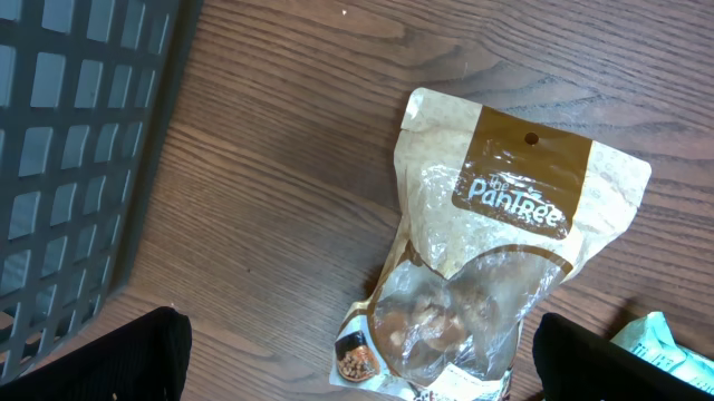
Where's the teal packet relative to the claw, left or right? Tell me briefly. Right for the teal packet.
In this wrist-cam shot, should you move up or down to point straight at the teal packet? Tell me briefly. Looks like down.
